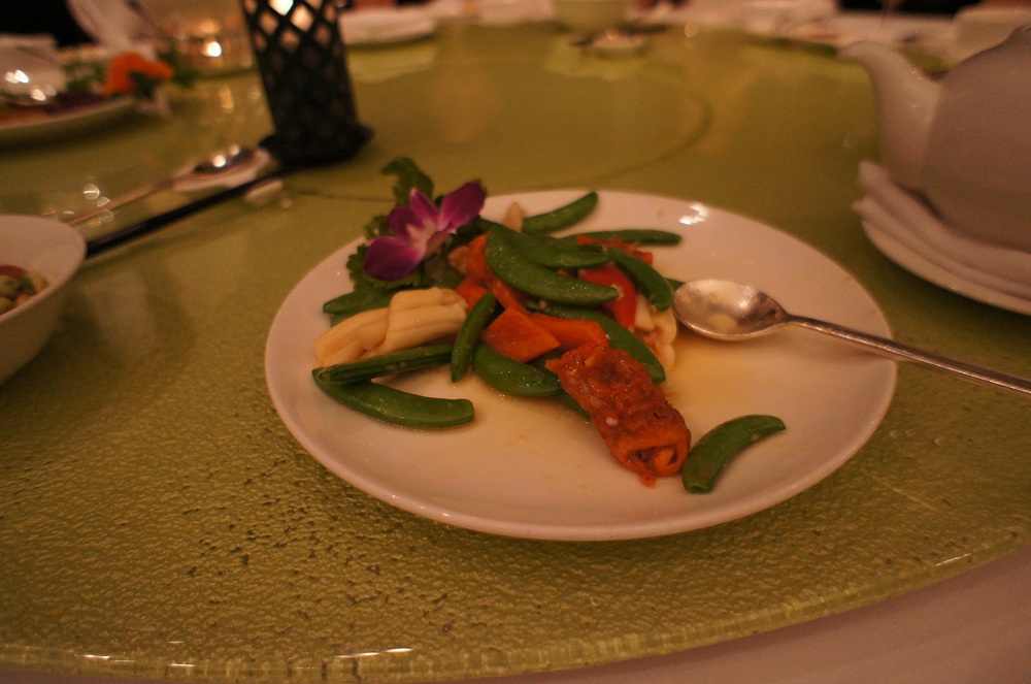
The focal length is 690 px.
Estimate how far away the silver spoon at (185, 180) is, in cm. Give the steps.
Edges: (76, 226), (259, 148)
Real size across the view: about 14.1 cm
Apparent size = sqrt((259 - 76)^2 + (226 - 148)^2) = 199 px
Depth = focal length * real size / apparent size = 690 * 14.1 / 199 = 48.9 cm
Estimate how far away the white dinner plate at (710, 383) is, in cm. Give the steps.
Edges: (288, 431), (883, 311)
Real size across the view: about 28.6 cm
Apparent size = sqrt((883 - 288)^2 + (431 - 311)^2) = 607 px
Depth = focal length * real size / apparent size = 690 * 28.6 / 607 = 32.5 cm
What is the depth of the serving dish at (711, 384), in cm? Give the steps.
Edges: (283, 424), (880, 308)
Real size across the view: about 28.7 cm
Apparent size = sqrt((880 - 283)^2 + (424 - 308)^2) = 608 px
Depth = focal length * real size / apparent size = 690 * 28.7 / 608 = 32.6 cm
